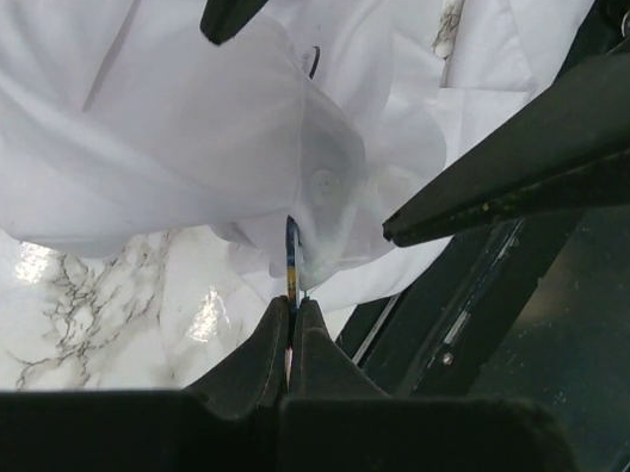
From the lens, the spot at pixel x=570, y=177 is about 0.08m away.
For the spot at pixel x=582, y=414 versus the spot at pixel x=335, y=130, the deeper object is the spot at pixel x=582, y=414.
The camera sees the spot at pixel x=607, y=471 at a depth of 0.57m.
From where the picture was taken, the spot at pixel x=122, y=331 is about 0.35m away.
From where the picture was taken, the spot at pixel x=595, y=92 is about 0.09m away.
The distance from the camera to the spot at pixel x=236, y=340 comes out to 0.38m.
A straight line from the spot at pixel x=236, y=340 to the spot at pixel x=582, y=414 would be 0.42m long.
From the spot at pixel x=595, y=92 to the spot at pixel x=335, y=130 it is 0.08m.
